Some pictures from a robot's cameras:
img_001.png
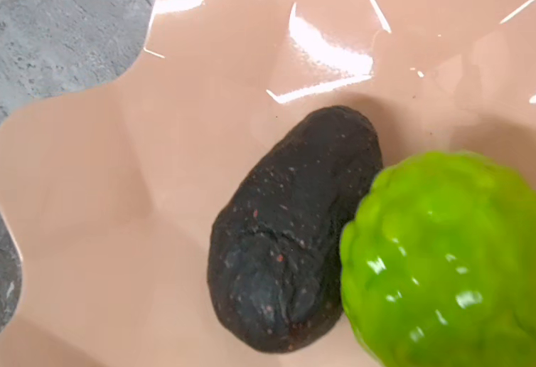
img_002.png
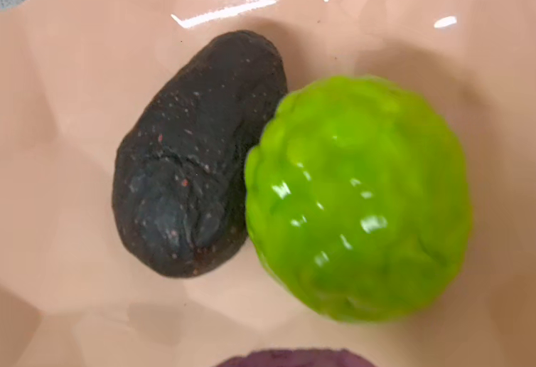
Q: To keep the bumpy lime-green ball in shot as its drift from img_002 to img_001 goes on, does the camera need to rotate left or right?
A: right
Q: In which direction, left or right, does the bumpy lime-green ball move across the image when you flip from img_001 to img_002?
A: left
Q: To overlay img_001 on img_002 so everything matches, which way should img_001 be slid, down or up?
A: up
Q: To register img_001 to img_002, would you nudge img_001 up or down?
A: up
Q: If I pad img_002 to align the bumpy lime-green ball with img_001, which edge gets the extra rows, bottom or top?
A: top
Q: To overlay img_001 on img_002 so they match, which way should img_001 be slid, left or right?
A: left
